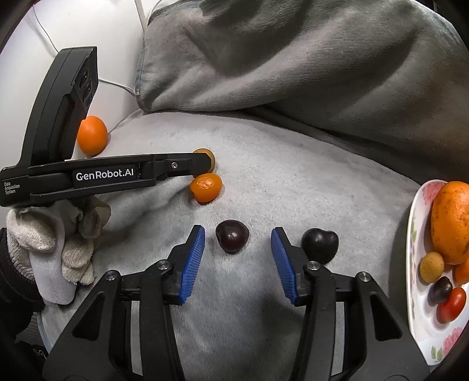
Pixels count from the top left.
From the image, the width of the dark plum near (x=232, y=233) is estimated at 2 centimetres.
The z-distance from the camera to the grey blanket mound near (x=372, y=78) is 11 centimetres.
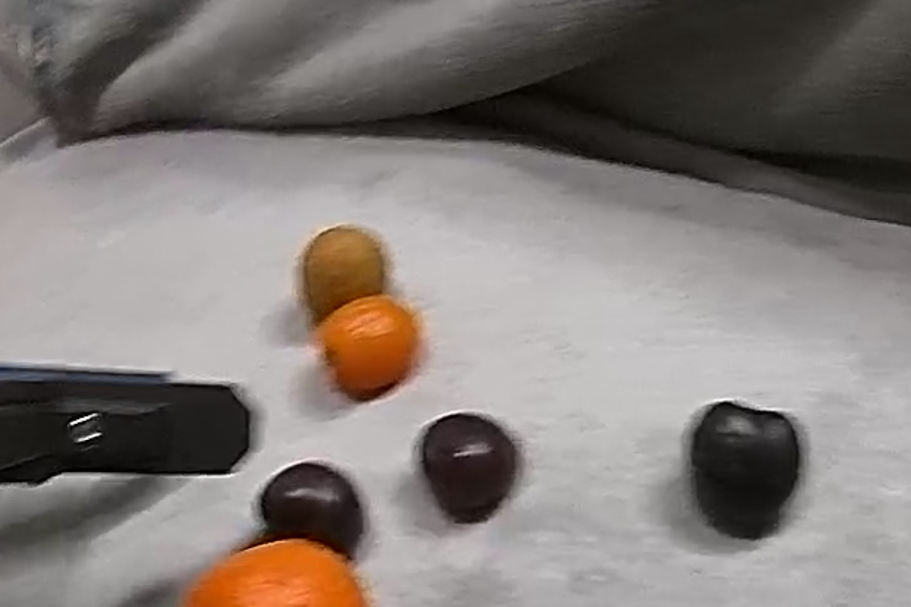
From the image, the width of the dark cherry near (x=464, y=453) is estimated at 2 centimetres.
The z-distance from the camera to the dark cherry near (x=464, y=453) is 20 centimetres.
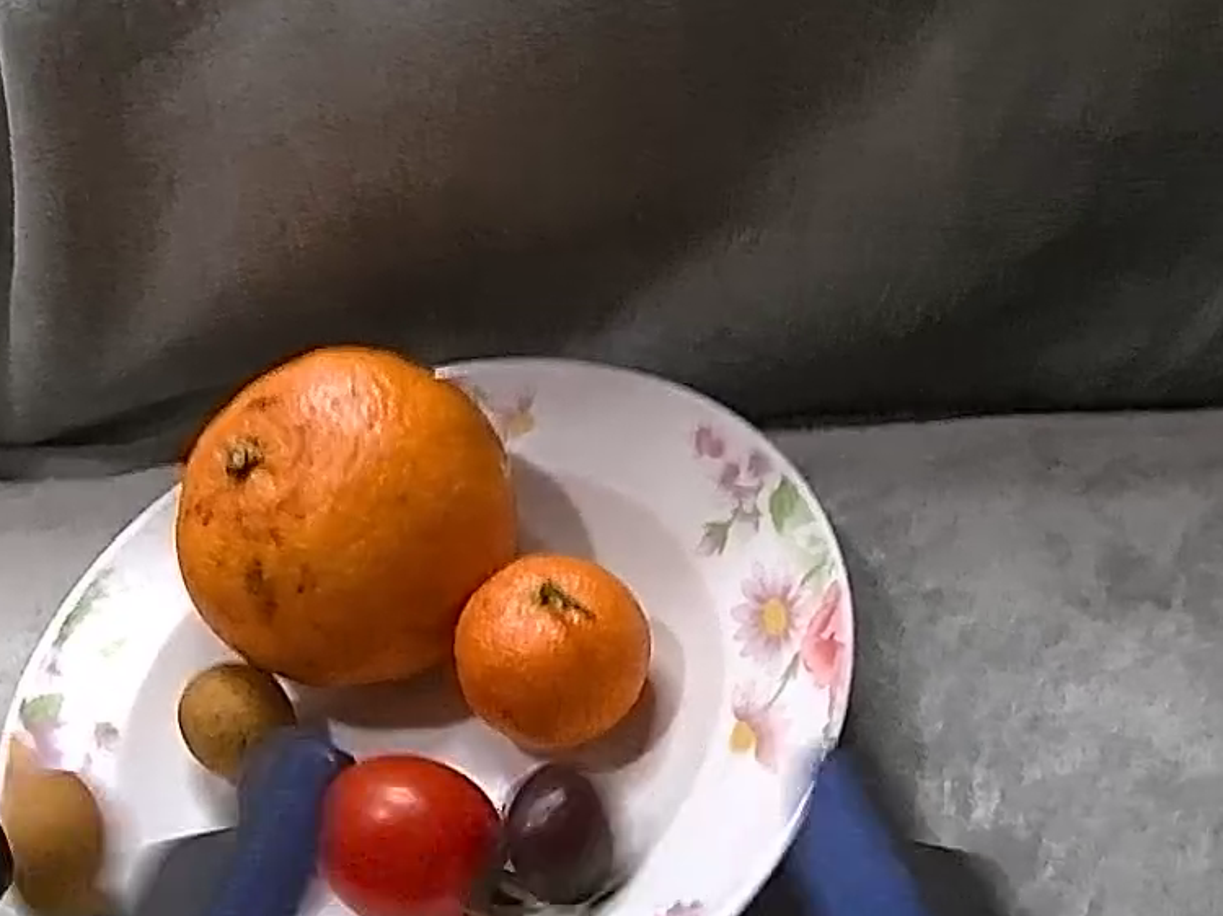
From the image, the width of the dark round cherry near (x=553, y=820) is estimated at 2 centimetres.
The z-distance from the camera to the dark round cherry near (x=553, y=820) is 16 centimetres.
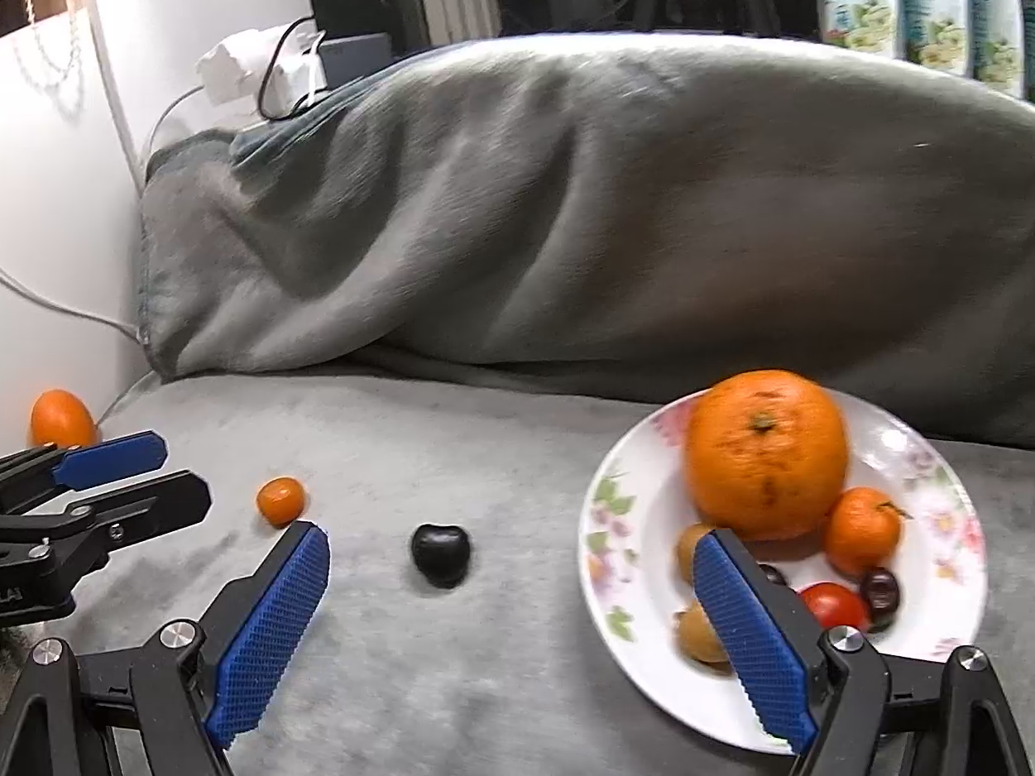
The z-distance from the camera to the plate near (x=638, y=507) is 21 centimetres.
